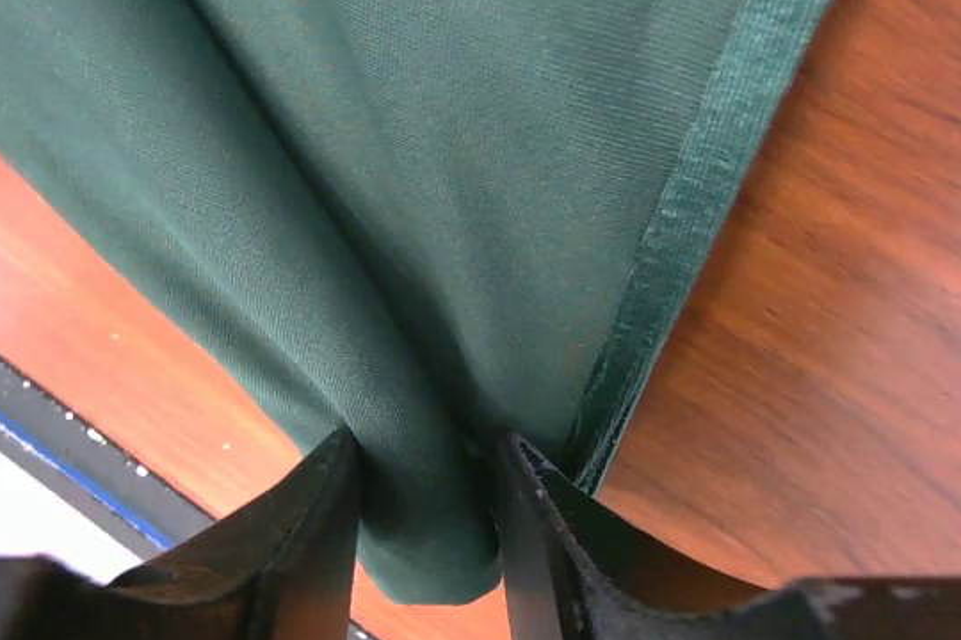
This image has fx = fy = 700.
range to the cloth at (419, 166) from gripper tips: 6.3 cm
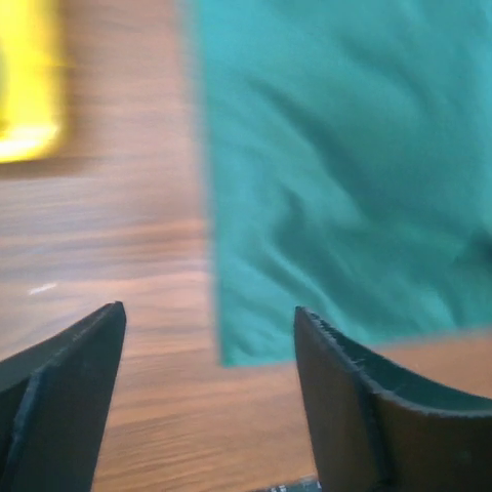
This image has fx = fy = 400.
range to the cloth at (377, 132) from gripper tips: 22.7 cm
